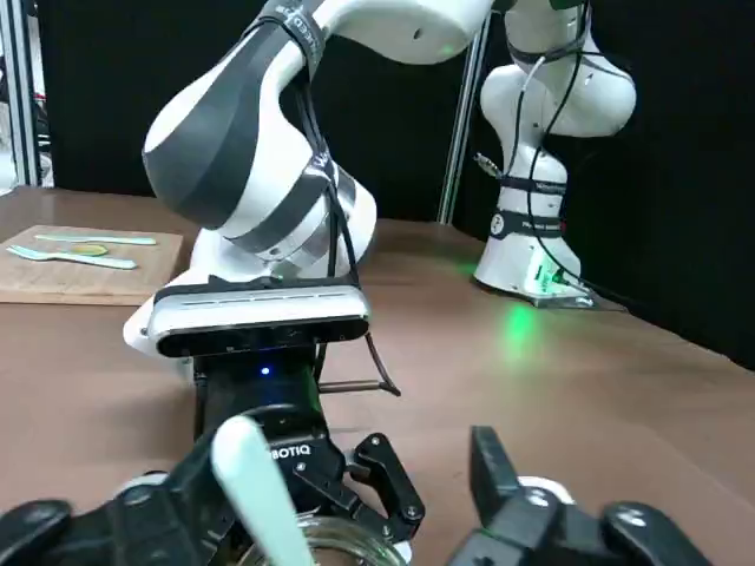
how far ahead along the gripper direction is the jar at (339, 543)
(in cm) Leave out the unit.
3.6
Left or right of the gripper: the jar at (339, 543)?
left
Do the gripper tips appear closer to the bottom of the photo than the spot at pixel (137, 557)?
no
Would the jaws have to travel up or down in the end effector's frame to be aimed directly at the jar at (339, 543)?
down
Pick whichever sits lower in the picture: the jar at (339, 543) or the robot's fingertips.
the jar at (339, 543)
